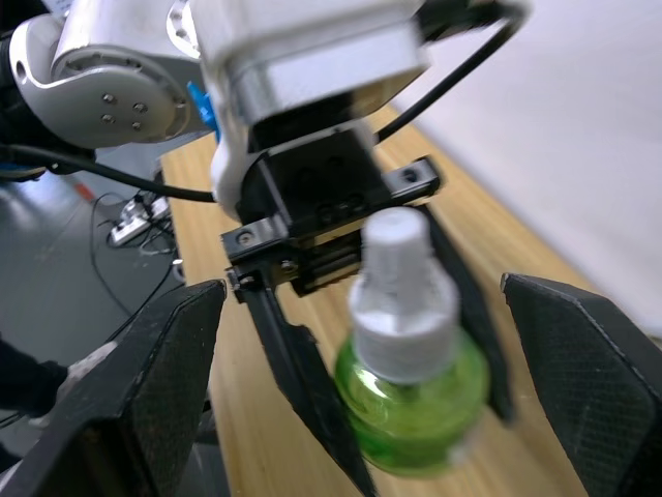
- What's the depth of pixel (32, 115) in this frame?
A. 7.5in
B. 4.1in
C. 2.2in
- A.
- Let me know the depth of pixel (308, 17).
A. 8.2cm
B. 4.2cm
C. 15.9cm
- A.
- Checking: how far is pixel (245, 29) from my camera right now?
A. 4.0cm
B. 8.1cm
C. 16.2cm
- B.
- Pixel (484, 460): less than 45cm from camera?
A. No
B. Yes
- B.
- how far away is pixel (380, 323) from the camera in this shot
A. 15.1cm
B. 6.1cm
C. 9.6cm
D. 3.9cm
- C.
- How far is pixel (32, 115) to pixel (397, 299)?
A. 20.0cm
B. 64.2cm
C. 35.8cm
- A.
